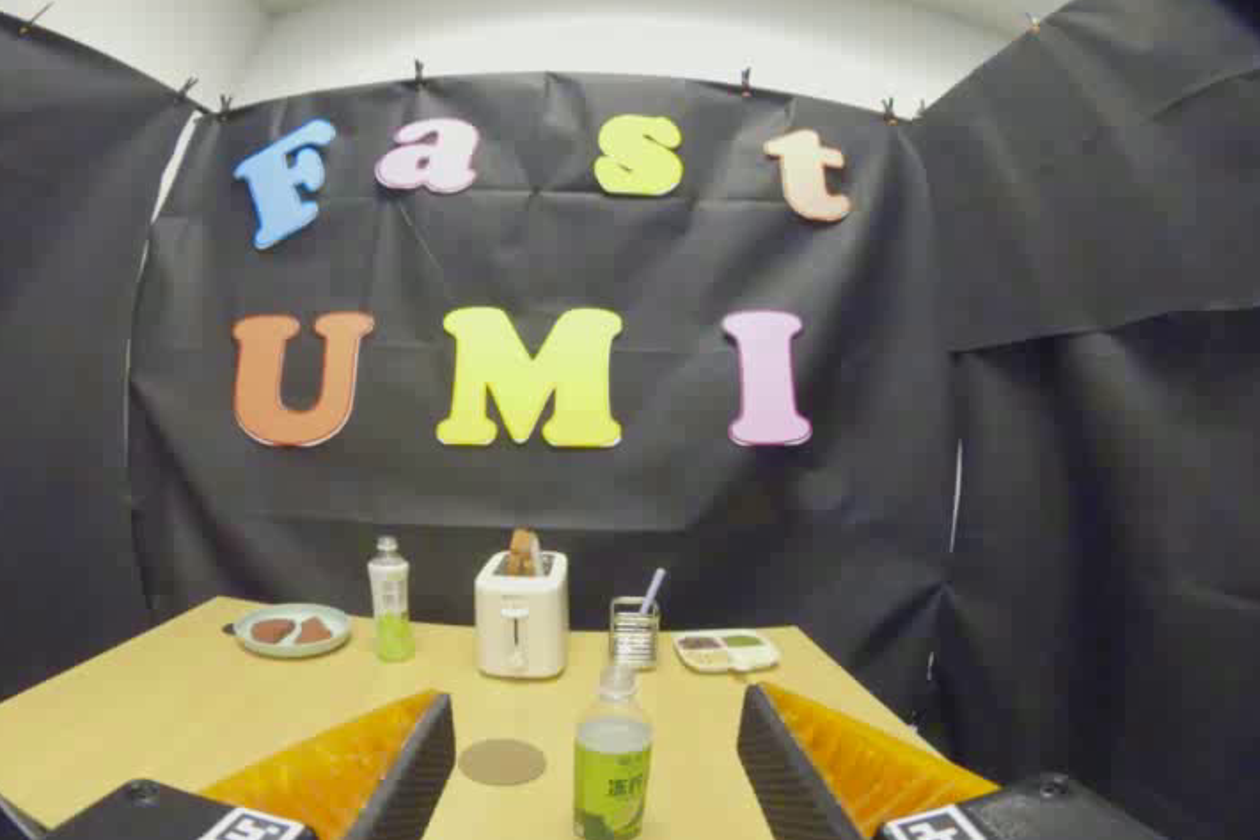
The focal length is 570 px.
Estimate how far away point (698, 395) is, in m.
1.05
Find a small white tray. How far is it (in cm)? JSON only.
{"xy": [726, 650], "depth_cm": 81.1}
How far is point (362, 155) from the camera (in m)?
1.01
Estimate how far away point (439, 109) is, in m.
1.03
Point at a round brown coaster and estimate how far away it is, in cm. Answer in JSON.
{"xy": [503, 760], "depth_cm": 51.9}
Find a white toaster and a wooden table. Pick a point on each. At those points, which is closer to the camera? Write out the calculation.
White toaster: at (519, 615), depth ≈ 72.7 cm
Wooden table: at (197, 702), depth ≈ 51.2 cm
Comparison: 51.2 < 72.7
Answer: wooden table
